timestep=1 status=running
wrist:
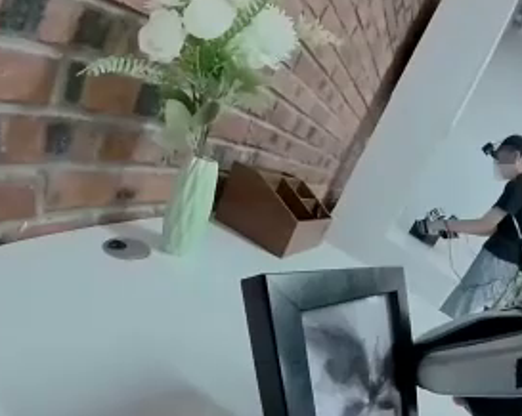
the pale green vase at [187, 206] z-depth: 35.0 centimeters.
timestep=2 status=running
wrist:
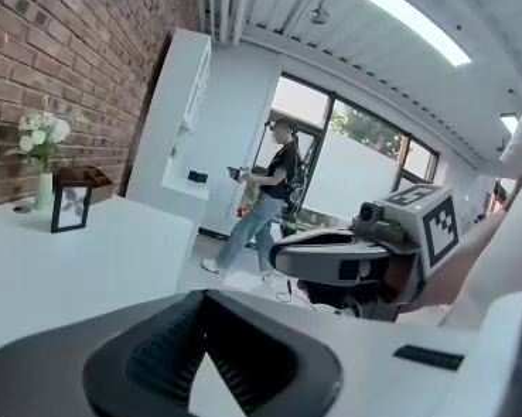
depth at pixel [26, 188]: 44.0 centimeters.
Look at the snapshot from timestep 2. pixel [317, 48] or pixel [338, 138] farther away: Pixel [338, 138].
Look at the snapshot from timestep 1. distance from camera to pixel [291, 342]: 9.7 centimeters.
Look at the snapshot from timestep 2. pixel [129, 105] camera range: 102.6 centimeters.
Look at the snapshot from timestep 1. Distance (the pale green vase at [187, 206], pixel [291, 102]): 42.5 centimeters.
